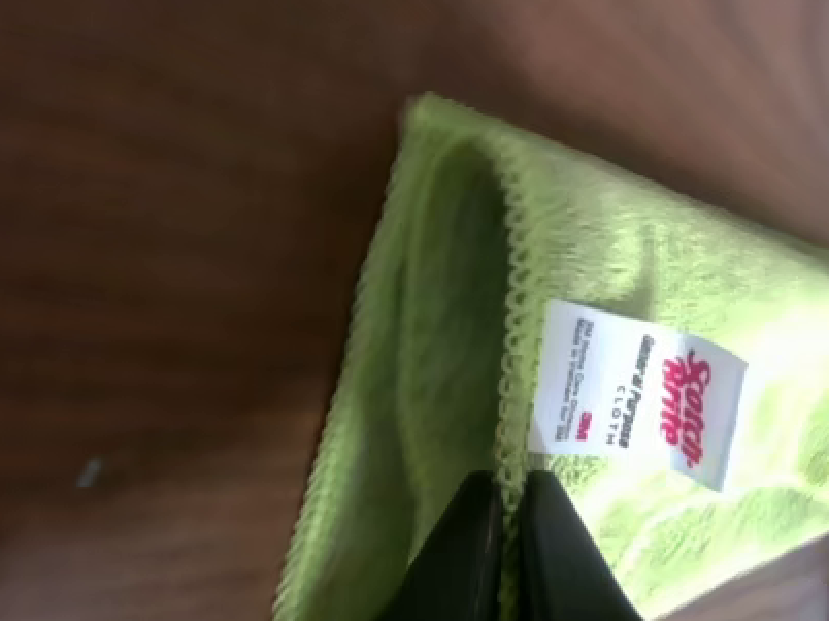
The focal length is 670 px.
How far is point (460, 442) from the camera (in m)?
0.114
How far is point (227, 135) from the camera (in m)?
0.087
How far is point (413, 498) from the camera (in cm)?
11.4
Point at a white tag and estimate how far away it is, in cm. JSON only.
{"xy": [640, 384], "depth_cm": 14.0}
